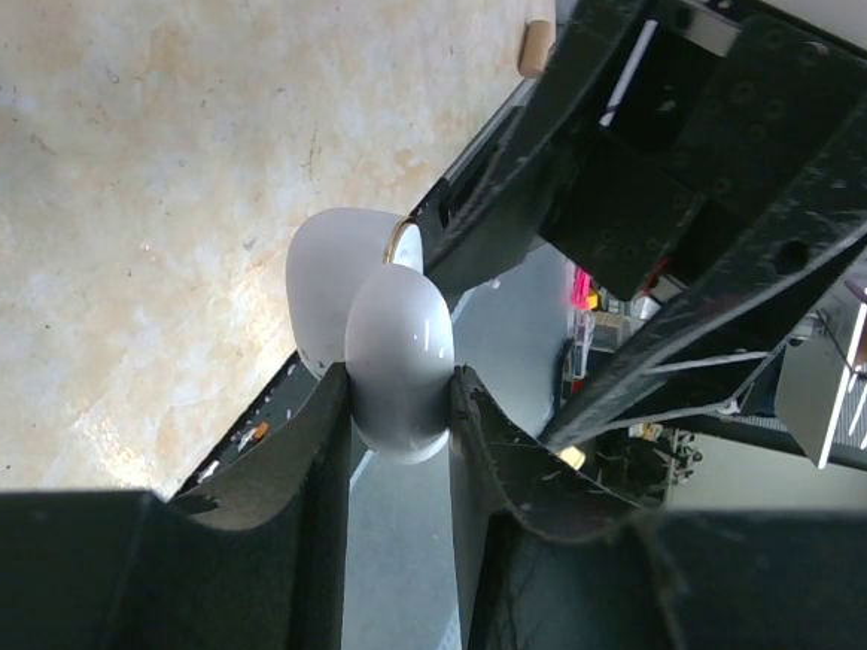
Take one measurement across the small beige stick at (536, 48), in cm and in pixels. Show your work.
Physical size ≈ 6.3 cm
Edges: (530, 78), (543, 20)
Size in pixels = sqrt((543 - 530)^2 + (78 - 20)^2) = 59 px
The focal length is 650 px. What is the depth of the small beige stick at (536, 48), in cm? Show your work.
Distance from the camera = focal length * physical size / size in pixels = 650 * 6.3 / 59 = 69.4 cm
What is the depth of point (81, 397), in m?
0.250
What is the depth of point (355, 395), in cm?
13.5
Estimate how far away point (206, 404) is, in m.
0.315
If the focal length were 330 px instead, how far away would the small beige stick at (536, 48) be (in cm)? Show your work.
Distance from the camera = focal length * physical size / size in pixels = 330 * 6.3 / 59 = 35.2 cm
